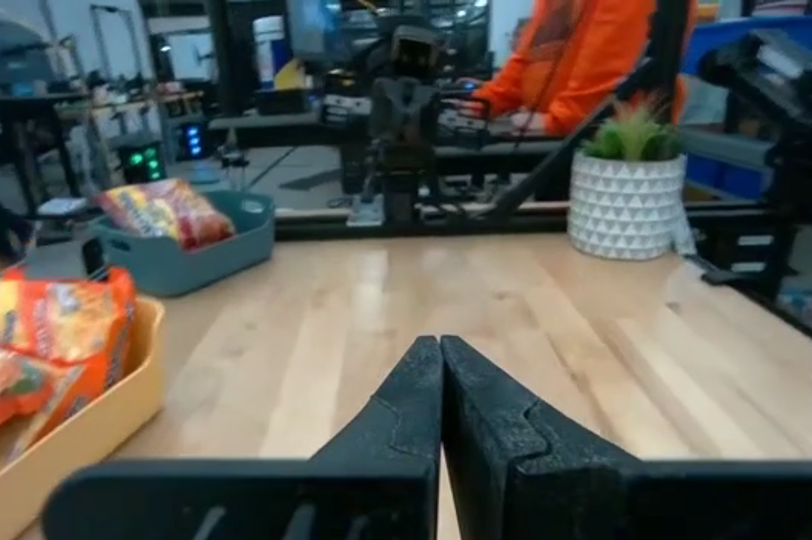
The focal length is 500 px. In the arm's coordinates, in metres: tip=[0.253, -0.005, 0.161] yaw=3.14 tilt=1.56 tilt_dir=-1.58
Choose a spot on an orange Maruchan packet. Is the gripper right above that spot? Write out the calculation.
Orange Maruchan packet: at (59, 321)
Where the gripper would land: below the image
Gap right in the image ≈ -0.250 m
Gap up in the image ≈ 0.219 m
Image right, in the arm's axes = (cos(yaw), sin(yaw)) = (cos(3.14), sin(3.14)) = (-1.000, 0.002)
Image up, in the arm's axes = (-sin(yaw), cos(yaw)) = (-0.002, -1.000)
Move = gap right × image right + gap up × image up = -0.250 × (-1.000, 0.002) + 0.219 × (-0.002, -1.000) = (0.250, -0.220) m
Goal = tip + move = (0.253, -0.005) + (0.250, -0.220) = (0.503, -0.225) m
Length of the move = √(0.250² + (-0.220)²) = 0.333 m
Lined up (within 0.02 m)? 0.333 ≥ 0.02, so no
